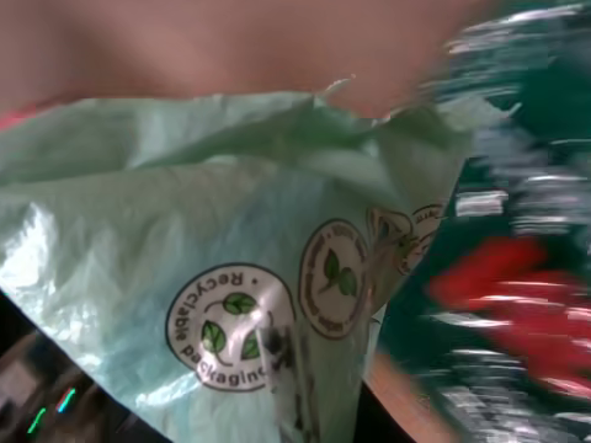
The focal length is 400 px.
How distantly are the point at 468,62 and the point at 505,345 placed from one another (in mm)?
97

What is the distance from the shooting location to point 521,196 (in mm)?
116

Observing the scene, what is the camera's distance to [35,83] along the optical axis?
26.2cm

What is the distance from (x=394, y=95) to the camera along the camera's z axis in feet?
0.408

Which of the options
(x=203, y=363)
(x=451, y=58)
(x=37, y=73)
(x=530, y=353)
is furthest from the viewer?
(x=37, y=73)

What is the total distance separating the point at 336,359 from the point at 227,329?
0.021m

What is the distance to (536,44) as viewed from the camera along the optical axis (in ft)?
0.321

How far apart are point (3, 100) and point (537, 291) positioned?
1.265ft

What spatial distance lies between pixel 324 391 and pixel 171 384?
0.026m

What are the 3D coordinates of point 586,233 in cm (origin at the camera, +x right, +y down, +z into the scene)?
(7.8, 0.3, 11.1)

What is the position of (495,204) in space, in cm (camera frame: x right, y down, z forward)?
(5.9, -0.5, 12.2)

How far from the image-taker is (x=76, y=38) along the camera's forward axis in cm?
20.6

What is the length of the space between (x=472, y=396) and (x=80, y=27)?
0.255m

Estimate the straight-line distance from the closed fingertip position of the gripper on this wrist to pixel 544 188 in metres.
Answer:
0.088

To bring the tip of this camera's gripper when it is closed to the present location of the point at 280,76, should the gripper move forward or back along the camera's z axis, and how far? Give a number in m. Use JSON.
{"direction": "forward", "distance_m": 0.050}

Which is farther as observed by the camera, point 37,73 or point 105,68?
point 37,73

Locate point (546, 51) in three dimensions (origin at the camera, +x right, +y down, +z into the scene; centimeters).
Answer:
(5.9, -4.0, 9.7)

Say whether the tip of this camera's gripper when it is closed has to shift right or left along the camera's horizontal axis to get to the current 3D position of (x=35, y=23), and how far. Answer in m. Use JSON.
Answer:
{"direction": "left", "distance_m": 0.147}

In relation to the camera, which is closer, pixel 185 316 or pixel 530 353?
pixel 185 316

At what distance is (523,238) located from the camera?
12.1cm

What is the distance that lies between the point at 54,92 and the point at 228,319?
25.8 cm

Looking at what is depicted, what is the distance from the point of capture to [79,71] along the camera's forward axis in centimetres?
22.2

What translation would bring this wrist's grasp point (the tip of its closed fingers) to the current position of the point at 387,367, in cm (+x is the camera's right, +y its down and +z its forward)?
(4.9, 3.3, 9.4)

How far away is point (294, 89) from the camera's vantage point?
0.144 meters

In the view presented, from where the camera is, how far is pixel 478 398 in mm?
165

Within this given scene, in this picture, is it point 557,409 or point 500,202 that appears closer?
point 500,202

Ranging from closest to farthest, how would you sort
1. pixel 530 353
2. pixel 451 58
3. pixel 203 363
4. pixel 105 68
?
1. pixel 203 363
2. pixel 451 58
3. pixel 530 353
4. pixel 105 68
